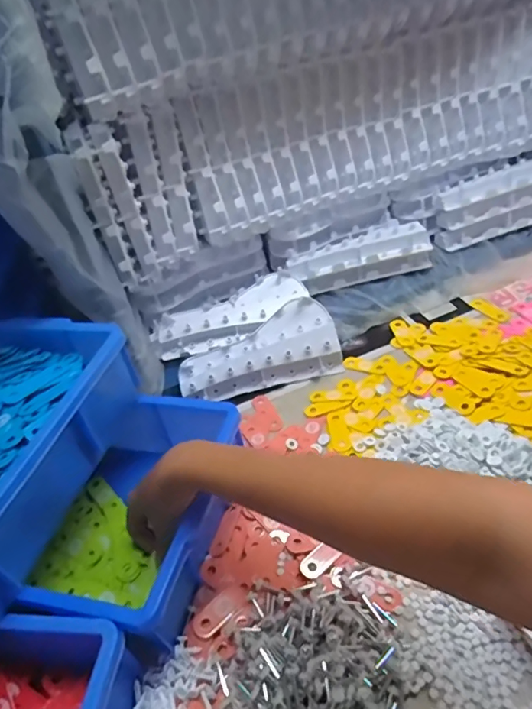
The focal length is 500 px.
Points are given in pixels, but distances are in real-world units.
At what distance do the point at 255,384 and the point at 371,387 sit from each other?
0.162 meters

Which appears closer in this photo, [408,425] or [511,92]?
[408,425]

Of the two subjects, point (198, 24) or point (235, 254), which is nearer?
point (198, 24)

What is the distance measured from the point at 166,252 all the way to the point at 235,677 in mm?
546

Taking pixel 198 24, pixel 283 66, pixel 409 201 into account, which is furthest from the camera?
pixel 409 201

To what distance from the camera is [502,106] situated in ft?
2.734

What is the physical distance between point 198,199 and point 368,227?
32.1cm

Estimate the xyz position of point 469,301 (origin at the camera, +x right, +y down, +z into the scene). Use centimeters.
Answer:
(32.5, -8.5, 80.3)

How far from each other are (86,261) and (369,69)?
51.6 centimetres

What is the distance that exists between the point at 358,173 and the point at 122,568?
663 millimetres

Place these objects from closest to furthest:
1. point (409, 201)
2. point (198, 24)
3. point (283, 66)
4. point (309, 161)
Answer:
1. point (198, 24)
2. point (283, 66)
3. point (309, 161)
4. point (409, 201)

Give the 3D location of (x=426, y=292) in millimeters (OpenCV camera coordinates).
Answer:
(260, -101, 812)

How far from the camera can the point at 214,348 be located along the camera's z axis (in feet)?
2.447

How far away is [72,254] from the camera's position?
556 mm

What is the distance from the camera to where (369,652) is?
16.72 inches

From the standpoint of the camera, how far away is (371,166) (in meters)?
0.814

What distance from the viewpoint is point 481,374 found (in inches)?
25.84

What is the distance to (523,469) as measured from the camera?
1.716 feet

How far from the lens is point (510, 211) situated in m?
0.869

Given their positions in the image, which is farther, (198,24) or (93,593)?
(198,24)

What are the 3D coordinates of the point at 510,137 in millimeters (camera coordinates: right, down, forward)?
(414, -369, 853)

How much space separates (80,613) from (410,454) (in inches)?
13.81

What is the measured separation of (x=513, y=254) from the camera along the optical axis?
849mm
